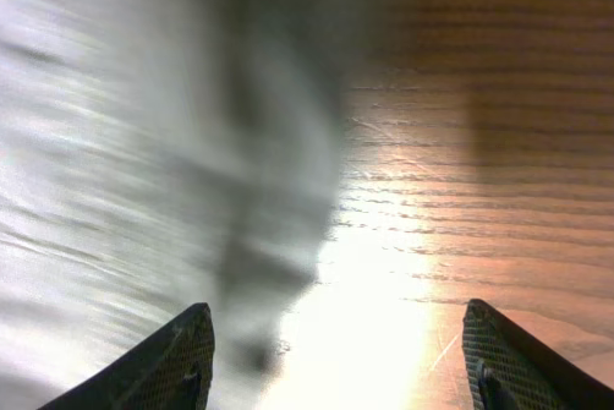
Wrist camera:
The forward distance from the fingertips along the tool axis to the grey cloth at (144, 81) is 4.8 centimeters.
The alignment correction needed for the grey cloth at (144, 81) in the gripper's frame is 5.7 centimeters left and 5.1 centimeters up.
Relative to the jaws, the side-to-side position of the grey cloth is 5.7 centimeters left.
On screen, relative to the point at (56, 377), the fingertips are higher.
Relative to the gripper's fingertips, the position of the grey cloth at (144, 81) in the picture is higher.
